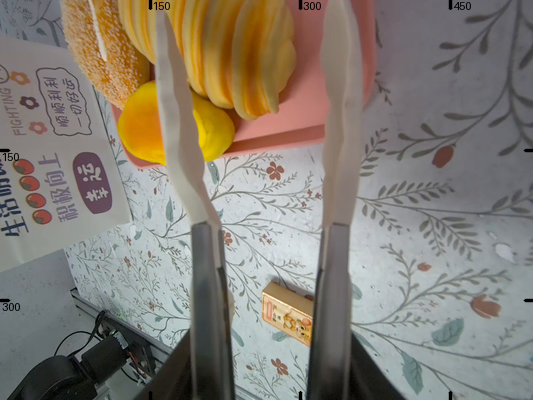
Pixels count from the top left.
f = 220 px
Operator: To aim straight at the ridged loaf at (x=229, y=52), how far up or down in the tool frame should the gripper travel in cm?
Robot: 9.7 centimeters up
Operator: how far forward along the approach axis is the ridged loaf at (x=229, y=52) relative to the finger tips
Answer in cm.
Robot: ~7.6 centimeters
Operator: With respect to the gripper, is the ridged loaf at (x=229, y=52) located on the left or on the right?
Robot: left
